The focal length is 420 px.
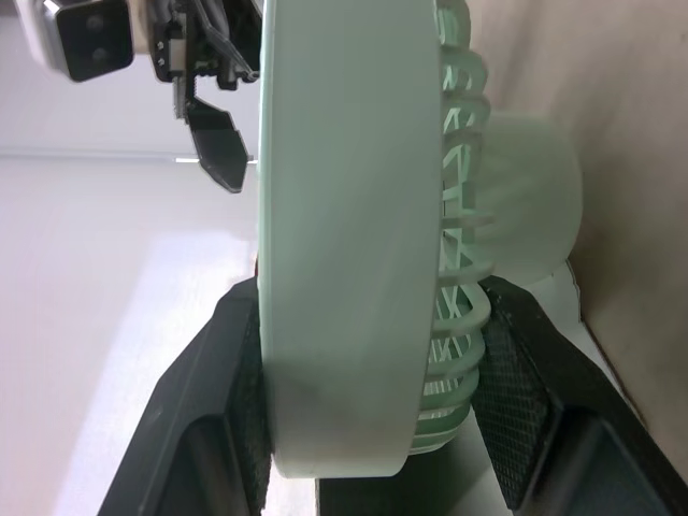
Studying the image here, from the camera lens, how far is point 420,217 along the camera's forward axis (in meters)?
0.061

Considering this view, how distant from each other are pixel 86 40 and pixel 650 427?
27.6 cm

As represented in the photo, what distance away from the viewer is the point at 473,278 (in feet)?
0.235

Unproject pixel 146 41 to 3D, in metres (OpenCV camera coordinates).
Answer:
(-0.107, -0.120, 0.228)

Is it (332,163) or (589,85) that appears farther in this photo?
(589,85)

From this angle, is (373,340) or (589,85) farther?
(589,85)

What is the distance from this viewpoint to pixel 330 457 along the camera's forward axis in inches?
2.92

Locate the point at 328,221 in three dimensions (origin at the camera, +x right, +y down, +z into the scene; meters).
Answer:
(-0.002, -0.005, 0.060)

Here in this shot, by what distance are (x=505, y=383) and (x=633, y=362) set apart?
83 millimetres

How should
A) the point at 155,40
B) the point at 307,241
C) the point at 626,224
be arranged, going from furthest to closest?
the point at 155,40, the point at 626,224, the point at 307,241

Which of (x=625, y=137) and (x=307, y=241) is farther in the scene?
(x=625, y=137)

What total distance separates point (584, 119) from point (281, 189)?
143 mm

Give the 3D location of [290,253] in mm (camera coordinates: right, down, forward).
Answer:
(-8, -1, 60)

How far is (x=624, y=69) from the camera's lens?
0.449 feet

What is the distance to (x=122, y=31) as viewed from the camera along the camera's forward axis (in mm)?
213

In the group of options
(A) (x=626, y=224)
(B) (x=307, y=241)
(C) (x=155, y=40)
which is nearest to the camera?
(B) (x=307, y=241)

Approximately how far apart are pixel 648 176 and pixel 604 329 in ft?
0.164

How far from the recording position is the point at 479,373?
81mm

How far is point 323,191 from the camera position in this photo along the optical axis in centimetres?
6.0

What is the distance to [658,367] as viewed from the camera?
11.6 centimetres

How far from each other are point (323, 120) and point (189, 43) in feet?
0.668

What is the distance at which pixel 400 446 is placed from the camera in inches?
2.89
